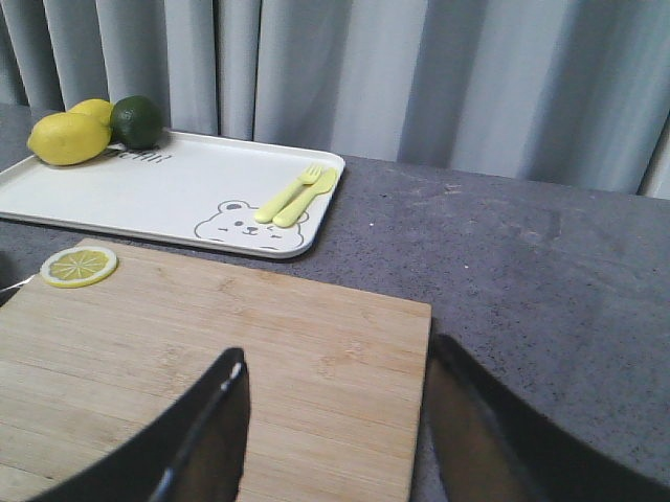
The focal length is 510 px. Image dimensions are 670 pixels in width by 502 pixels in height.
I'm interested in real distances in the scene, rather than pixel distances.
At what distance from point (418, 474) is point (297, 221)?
1.010 ft

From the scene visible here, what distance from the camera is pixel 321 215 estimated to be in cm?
55.5

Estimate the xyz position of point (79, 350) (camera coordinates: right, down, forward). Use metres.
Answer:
(-0.177, 0.078, 0.364)

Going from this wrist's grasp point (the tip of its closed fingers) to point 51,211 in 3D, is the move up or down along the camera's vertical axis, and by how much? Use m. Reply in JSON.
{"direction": "up", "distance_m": 0.060}

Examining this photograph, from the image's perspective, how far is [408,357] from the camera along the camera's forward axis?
14.90 inches

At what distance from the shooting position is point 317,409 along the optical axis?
0.332m

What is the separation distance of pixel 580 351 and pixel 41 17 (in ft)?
2.820

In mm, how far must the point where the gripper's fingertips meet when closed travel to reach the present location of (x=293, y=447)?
213

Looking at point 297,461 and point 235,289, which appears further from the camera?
point 235,289

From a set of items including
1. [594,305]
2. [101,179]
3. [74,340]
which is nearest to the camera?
[74,340]

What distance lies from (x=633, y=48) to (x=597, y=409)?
48.2 centimetres

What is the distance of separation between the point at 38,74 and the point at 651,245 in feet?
2.961

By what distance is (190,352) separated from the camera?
1.207ft

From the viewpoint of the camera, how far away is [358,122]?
769mm

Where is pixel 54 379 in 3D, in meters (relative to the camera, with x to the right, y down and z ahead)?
(-0.181, 0.092, 0.341)

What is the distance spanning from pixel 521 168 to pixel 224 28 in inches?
17.89

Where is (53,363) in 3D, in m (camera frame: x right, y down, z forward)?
(-0.188, 0.084, 0.352)

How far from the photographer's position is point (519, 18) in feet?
2.118

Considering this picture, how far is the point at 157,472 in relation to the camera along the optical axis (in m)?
0.068

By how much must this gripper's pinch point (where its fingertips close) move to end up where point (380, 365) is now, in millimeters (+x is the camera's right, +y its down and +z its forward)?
(32, 59, 253)

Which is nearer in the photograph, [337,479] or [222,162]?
[337,479]

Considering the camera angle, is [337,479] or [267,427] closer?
[337,479]

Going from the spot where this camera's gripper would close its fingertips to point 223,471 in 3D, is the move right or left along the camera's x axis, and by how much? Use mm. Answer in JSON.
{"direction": "left", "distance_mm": 21}

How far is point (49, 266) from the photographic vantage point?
43.5 cm

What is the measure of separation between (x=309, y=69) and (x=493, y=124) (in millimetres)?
272

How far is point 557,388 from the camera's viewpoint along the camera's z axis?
0.383 m

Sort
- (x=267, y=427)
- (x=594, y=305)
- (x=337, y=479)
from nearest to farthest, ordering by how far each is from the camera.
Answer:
1. (x=337, y=479)
2. (x=267, y=427)
3. (x=594, y=305)
